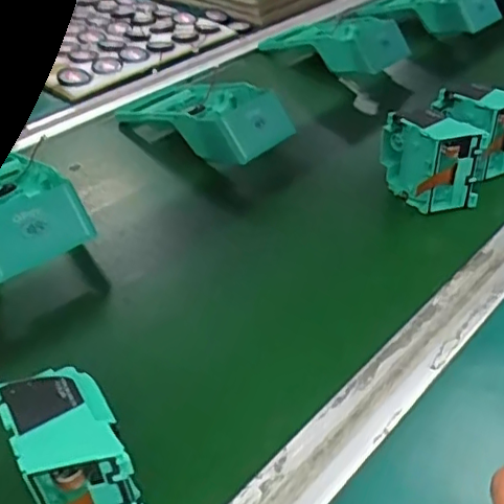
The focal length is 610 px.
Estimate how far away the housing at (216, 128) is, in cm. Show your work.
Edges: (120, 124), (290, 119)
Real span ≈ 16.6 cm
Apparent span = √((290 - 120)² + (124 - 119)²) = 170 px
Depth = focal length × real span / apparent span = 610 × 16.6 / 170 = 59.6 cm
